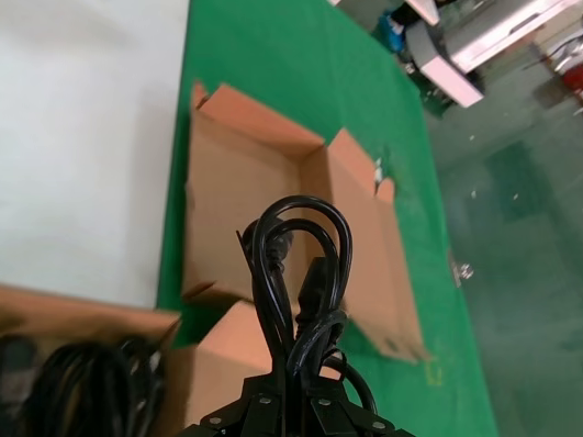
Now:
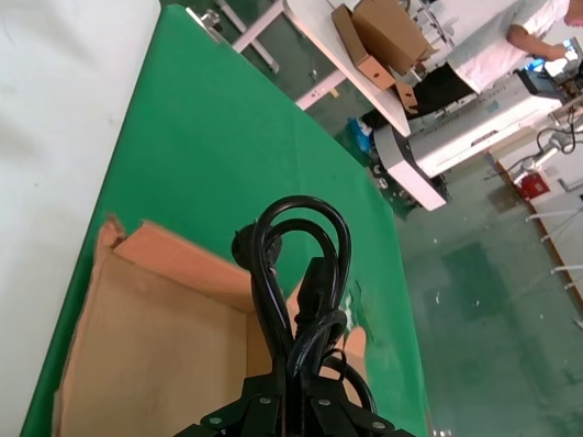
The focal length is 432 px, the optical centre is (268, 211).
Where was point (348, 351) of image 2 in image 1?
[380, 198]
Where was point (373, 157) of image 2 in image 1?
[406, 56]
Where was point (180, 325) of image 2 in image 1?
[250, 164]
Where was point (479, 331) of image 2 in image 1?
[517, 224]
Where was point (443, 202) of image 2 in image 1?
[480, 97]
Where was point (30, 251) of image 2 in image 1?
[144, 110]
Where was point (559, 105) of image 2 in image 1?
out of view
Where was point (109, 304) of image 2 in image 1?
[201, 146]
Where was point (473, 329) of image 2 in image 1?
[512, 223]
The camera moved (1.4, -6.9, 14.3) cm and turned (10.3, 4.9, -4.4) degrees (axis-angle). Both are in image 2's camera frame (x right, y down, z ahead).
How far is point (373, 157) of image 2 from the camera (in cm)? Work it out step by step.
Same point in image 1: (406, 56)
Lens distortion: small
Corrected for the turn = (406, 56) rotated by (-10.3, -4.9, 4.4) degrees = (369, 150)
Disparity in y = 150 - 157 = -7 px, too small to triangulate
Depth: about 299.8 cm
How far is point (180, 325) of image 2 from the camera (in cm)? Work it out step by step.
Same point in image 1: (250, 164)
Lens distortion: small
Corrected for the turn = (250, 164) rotated by (-10.3, -4.9, 4.4) degrees = (214, 239)
Disparity in y = 239 - 325 = -86 px
Pixels from centre = 239 - 211 = 28 px
Depth = (focal length * move down - pixels from centre * move ahead) / disparity = (432 * (-6.9) - 28 * 14.3) / (-86) = (-2980.8 - 400.4) / (-86) = -3381.2 / (-86) = 39.3 cm
